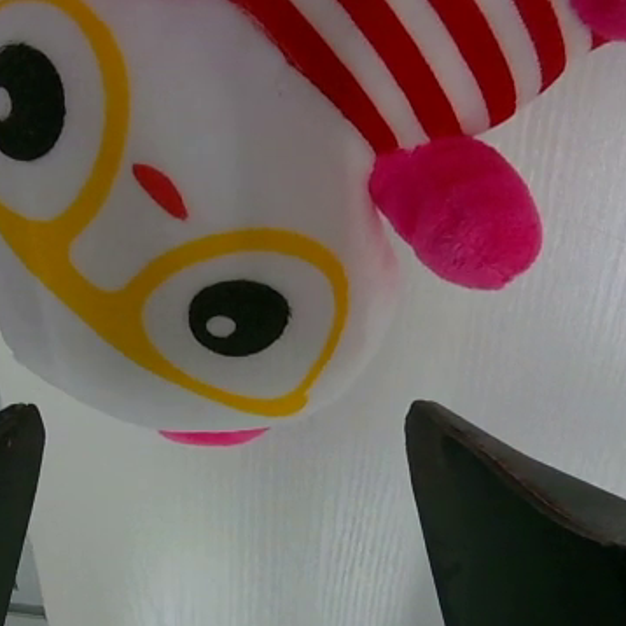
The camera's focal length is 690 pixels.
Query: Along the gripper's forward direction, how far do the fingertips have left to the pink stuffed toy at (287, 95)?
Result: Roughly 36 mm.
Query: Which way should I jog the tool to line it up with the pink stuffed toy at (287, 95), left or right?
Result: Right.
